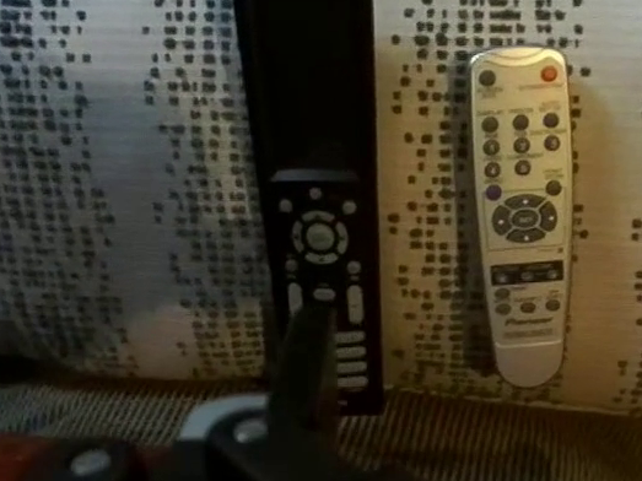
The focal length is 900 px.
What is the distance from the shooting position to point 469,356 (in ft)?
1.538

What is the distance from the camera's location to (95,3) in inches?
17.50

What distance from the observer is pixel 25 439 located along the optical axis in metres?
0.469

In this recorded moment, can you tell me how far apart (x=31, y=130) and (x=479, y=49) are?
0.225m

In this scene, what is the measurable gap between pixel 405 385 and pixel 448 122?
0.514 ft

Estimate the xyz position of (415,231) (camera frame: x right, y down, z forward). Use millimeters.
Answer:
(47, -4, 437)

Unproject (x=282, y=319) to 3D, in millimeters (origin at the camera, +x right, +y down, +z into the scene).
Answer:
(-18, 39, 447)

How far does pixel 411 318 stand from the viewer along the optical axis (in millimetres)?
457

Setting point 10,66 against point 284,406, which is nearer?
point 284,406

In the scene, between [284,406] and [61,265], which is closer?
[284,406]

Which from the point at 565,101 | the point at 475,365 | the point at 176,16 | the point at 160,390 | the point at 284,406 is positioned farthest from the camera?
the point at 160,390

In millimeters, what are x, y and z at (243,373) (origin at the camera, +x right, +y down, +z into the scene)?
(-41, 73, 499)

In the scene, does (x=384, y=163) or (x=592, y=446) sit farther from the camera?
(x=592, y=446)

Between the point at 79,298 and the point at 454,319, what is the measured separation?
0.200 m

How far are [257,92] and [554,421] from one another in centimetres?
27.5

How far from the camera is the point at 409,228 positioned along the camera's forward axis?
1.434ft

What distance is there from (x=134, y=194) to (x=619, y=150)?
23.9cm

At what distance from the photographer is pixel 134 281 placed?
48.0cm

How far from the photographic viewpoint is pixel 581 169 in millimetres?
422

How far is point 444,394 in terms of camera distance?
502mm

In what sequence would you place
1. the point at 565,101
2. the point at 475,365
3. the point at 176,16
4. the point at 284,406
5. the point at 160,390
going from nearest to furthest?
the point at 284,406 < the point at 565,101 < the point at 176,16 < the point at 475,365 < the point at 160,390

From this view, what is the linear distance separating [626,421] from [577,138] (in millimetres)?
226

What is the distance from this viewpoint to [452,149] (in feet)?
1.391
